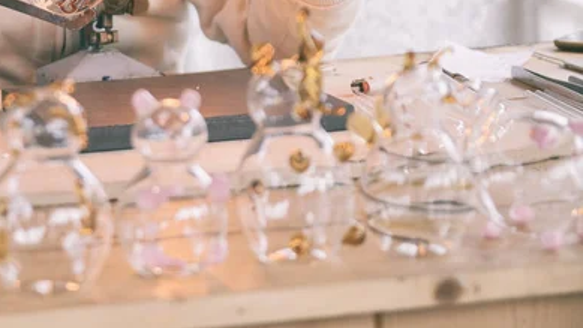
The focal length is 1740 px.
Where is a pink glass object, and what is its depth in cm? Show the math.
Pixel: (171, 192)
Endpoints: (168, 99), (176, 274)
Apparent size = sqrt((176 - 168)**2 + (274 - 99)**2) = 175 px
True size ~ 10.9 cm
Distance from the camera = focal length * true size / apparent size = 1740 * 10.9 / 175 = 108.4 cm
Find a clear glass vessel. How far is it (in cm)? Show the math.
Pixel: (45, 201)
Endpoints: (45, 294), (47, 89)
Apparent size = sqrt((47 - 45)**2 + (294 - 89)**2) = 205 px
True size ~ 12.7 cm
Distance from the camera = focal length * true size / apparent size = 1740 * 12.7 / 205 = 107.8 cm
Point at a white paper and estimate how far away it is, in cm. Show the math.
Pixel: (481, 63)
Endpoints: (439, 62), (525, 62)
Apparent size = 525 - 439 = 86 px
True size ~ 7.5 cm
Distance from the camera = focal length * true size / apparent size = 1740 * 7.5 / 86 = 151.7 cm
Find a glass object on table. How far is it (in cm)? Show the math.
Pixel: (295, 161)
Endpoints: (298, 14), (301, 259)
Apparent size = sqrt((301 - 298)**2 + (259 - 14)**2) = 245 px
True size ~ 15.9 cm
Distance from the camera = focal length * true size / apparent size = 1740 * 15.9 / 245 = 112.9 cm
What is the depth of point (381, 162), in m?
1.17
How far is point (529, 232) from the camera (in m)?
1.12
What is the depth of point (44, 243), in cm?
108.2
